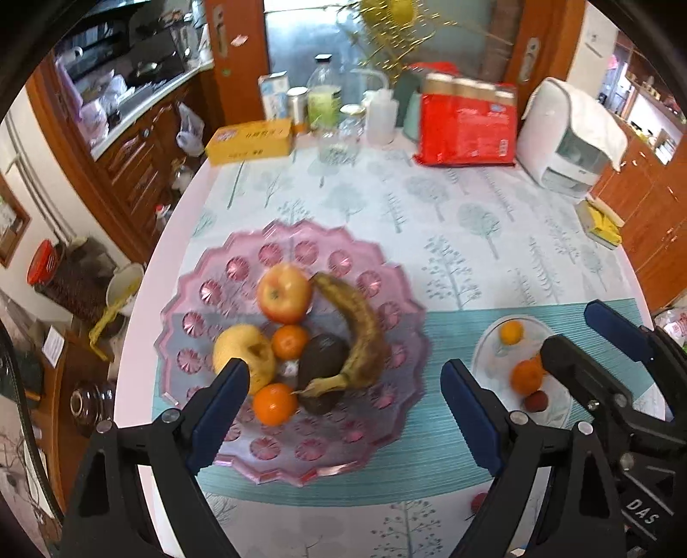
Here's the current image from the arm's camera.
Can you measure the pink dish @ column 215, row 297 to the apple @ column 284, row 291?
A straight line from the pink dish @ column 215, row 297 to the apple @ column 284, row 291 would be 9.5 centimeters long.
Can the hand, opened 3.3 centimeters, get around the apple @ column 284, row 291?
No.
